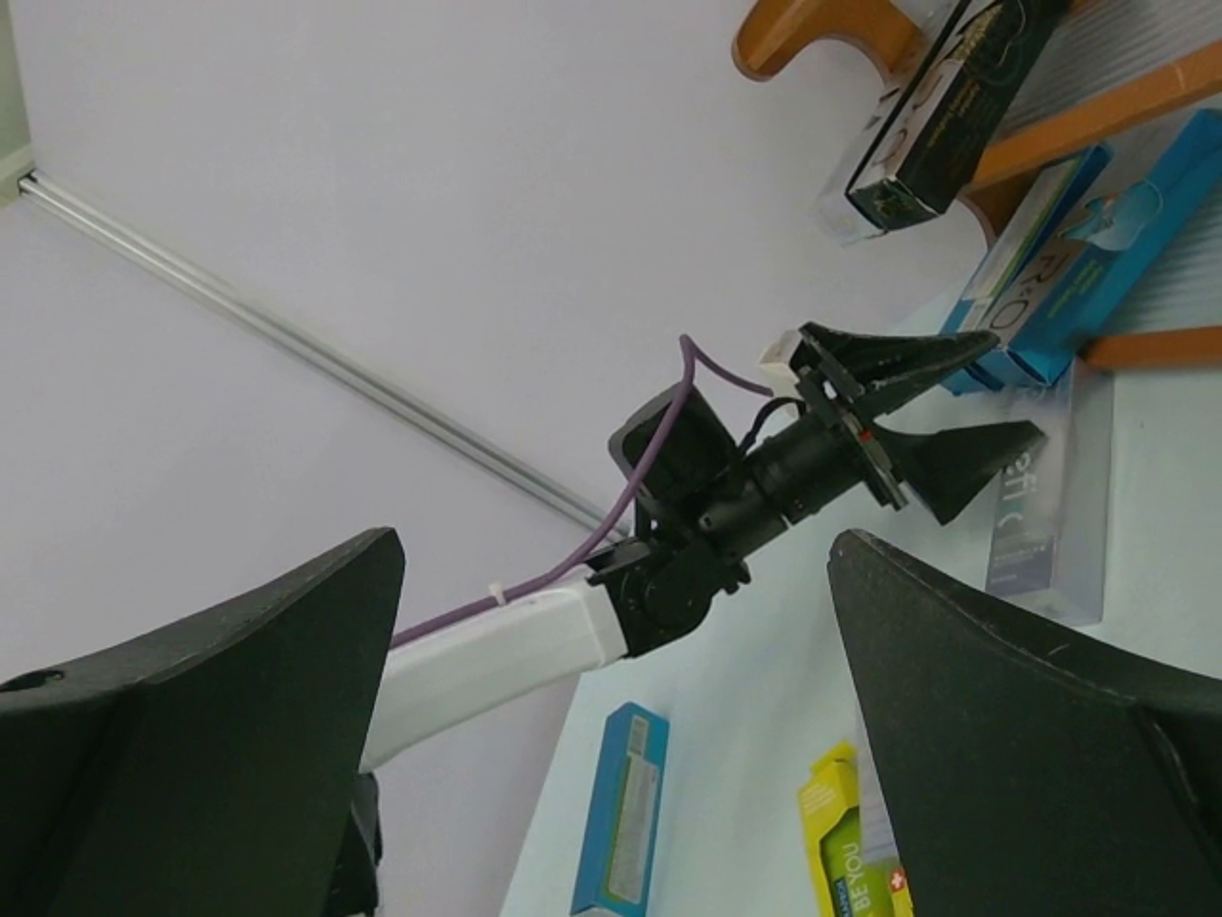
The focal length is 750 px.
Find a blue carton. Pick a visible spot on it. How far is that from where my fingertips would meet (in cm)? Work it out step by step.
Where the fingertips would meet: pixel (613, 547), depth: about 14.9 cm
Blue carton: pixel (621, 826), depth: about 62.1 cm
Forward = object depth - fingertip depth = 62.1 - 14.9 = 47.2 cm
Right of the fingertips: about 0.3 cm
Down from the fingertips: about 28.7 cm
Straight-line distance = sqrt(forward^2 + right^2 + down^2) = sqrt(47.2^2 + 0.3^2 + 28.7^2) = 55.2 cm
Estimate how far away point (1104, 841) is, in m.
0.066
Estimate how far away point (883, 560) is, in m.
0.122
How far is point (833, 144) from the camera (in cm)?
65.5
